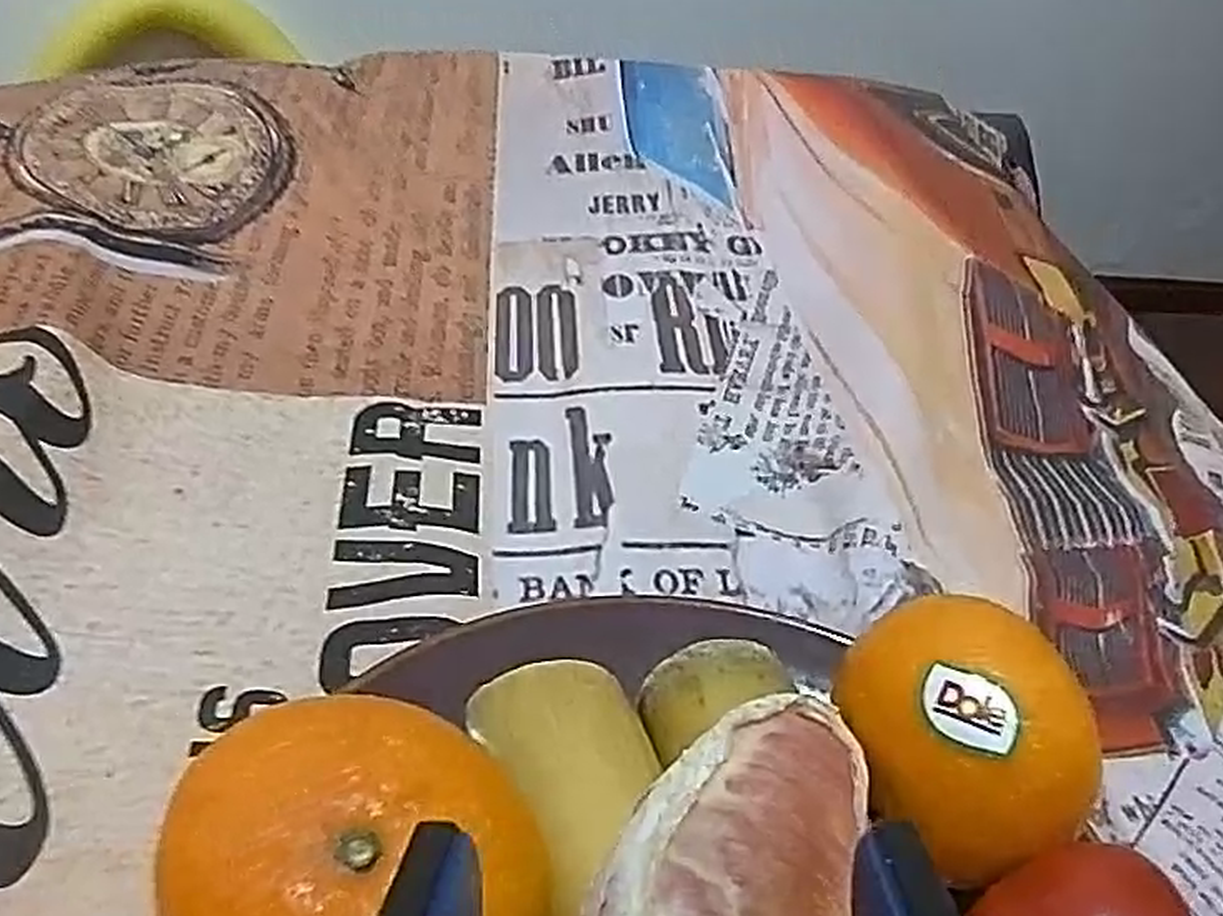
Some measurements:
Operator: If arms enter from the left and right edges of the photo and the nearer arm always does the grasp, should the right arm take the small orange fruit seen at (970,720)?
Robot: yes
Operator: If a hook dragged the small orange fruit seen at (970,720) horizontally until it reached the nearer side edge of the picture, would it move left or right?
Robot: right
